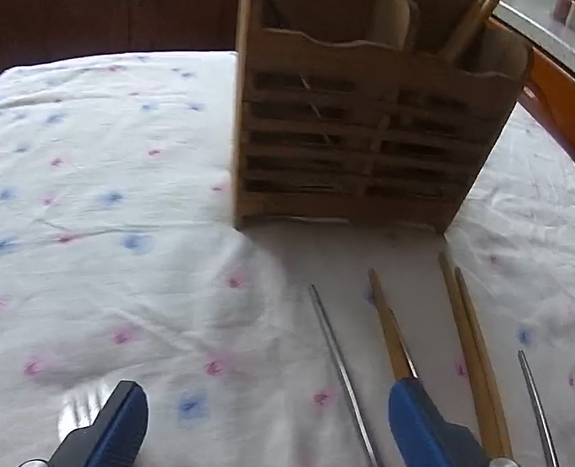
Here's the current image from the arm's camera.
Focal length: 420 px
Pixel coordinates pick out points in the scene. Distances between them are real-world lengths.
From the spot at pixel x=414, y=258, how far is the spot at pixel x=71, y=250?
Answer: About 21.7 cm, straight-line.
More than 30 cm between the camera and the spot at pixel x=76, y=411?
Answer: no
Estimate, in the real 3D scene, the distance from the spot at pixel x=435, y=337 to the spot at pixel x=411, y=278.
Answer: Around 4.3 cm, point to point.
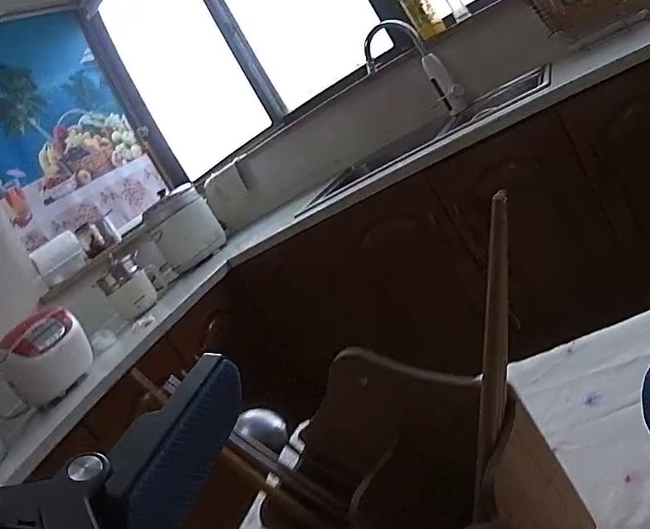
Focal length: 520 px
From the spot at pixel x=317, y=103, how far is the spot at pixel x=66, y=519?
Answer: About 162.4 cm, straight-line.
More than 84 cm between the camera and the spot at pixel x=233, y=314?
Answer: yes
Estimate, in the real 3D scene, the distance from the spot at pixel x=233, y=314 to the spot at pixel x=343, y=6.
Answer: Around 98.6 cm, point to point.
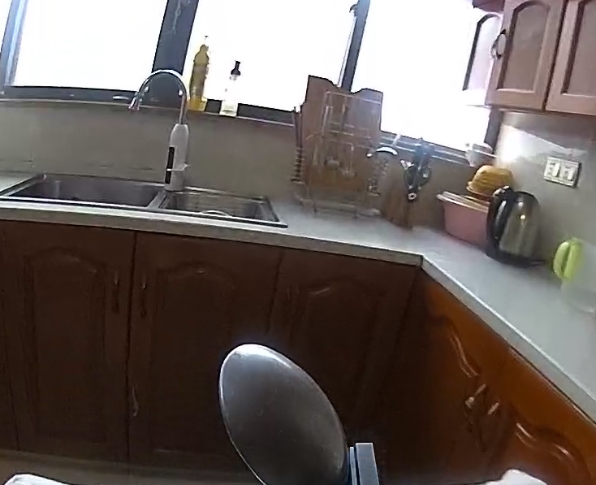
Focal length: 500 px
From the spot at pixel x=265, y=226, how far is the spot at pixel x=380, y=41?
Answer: About 77.6 cm, straight-line.
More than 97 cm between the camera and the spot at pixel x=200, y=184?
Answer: yes
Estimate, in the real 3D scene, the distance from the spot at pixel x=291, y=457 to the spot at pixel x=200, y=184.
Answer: Around 147.7 cm, point to point.
